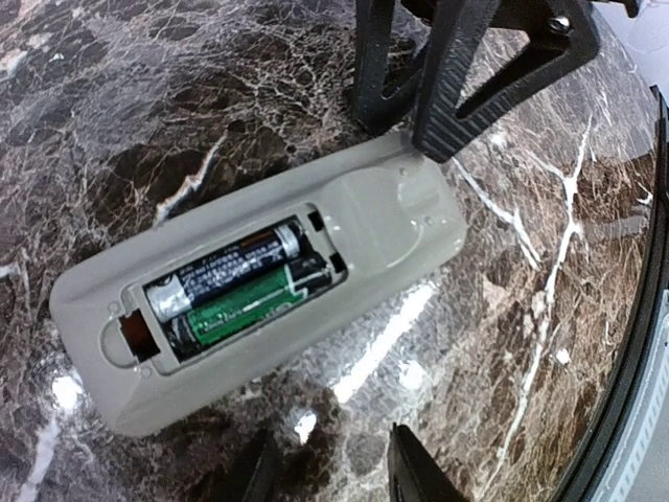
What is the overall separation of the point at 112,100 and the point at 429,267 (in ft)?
0.399

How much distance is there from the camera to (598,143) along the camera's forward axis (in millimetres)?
213

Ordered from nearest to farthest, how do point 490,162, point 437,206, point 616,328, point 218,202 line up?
1. point 218,202
2. point 437,206
3. point 490,162
4. point 616,328

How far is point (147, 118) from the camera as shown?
106 mm

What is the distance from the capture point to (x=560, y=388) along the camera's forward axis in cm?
15.4

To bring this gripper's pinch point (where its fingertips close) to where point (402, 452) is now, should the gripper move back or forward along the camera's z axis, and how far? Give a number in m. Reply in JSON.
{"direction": "back", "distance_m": 0.017}

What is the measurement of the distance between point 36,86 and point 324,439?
0.538 feet

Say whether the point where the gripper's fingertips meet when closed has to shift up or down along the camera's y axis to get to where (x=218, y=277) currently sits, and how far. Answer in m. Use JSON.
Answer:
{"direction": "up", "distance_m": 0.048}

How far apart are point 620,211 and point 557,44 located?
0.646 feet

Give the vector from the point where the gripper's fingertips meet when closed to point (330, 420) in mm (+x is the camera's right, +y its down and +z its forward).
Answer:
(-1, 2, 19)

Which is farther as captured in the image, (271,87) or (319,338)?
(271,87)

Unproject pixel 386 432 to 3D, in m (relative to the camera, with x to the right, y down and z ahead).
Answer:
(0.022, 0.065, 0.117)

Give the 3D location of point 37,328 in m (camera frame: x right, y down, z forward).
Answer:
(-0.088, 0.023, 0.084)

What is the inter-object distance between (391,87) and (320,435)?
13.2 cm

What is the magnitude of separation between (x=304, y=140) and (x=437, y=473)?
11.1cm

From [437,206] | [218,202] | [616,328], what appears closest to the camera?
[218,202]

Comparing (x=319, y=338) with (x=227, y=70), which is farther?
(x=227, y=70)

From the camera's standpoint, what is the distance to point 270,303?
0.088m

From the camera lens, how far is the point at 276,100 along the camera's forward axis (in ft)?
0.406

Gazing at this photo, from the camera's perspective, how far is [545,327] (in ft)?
0.507

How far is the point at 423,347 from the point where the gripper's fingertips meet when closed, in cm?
5.3

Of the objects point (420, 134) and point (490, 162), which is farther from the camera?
point (490, 162)

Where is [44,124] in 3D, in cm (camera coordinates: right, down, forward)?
(-9.7, -4.4, 9.2)

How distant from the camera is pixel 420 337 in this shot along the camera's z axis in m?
0.128

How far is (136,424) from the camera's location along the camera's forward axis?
0.250ft

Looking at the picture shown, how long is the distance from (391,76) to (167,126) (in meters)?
0.097

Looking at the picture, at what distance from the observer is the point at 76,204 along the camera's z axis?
3.71 inches
